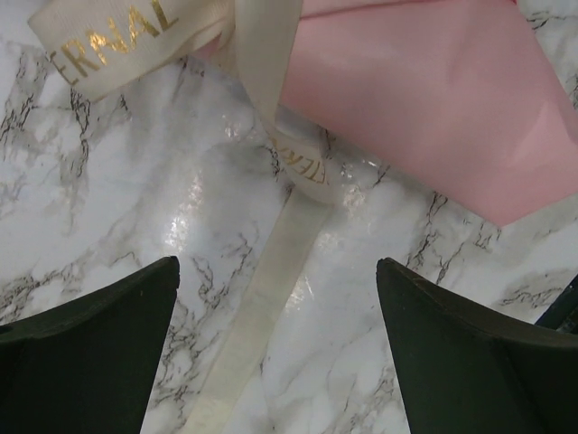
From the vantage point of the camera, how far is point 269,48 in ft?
0.380

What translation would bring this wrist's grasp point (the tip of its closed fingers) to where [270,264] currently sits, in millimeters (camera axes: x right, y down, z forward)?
(-6, 7, 64)

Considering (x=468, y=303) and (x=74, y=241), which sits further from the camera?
(x=74, y=241)

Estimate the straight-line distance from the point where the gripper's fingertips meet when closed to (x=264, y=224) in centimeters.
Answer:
6.0

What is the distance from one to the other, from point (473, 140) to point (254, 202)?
114mm

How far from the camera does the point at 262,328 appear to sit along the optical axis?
0.225 meters

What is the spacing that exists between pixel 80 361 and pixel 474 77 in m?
0.161

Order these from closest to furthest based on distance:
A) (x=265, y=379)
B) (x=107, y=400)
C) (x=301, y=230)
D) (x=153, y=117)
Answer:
(x=107, y=400) → (x=153, y=117) → (x=301, y=230) → (x=265, y=379)

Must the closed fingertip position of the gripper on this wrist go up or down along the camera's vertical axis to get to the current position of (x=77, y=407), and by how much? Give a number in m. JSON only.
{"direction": "down", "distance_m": 0.024}

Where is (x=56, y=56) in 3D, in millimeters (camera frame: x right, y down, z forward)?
(-68, -47, 101)

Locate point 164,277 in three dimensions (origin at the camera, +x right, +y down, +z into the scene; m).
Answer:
(-0.048, 0.021, 0.135)

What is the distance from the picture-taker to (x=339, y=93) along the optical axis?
0.453ft

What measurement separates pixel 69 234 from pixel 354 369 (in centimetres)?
19.7

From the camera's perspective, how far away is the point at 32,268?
0.679 feet

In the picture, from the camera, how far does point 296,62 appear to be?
130 millimetres

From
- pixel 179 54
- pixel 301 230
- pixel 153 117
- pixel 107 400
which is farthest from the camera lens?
pixel 301 230

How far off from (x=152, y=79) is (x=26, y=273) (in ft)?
0.451

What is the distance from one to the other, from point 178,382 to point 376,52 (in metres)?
0.226

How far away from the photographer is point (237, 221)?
0.204m

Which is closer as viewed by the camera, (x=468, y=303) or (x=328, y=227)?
(x=468, y=303)

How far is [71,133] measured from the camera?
18.6 centimetres

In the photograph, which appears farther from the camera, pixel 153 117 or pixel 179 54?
pixel 153 117

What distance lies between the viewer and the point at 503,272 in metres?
0.222

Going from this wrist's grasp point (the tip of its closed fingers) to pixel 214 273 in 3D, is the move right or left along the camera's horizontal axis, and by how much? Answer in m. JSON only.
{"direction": "left", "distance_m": 0.040}

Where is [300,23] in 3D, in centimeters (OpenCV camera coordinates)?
(0.3, -6.8, 12.2)

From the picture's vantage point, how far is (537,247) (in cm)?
21.8

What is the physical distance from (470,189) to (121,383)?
162mm
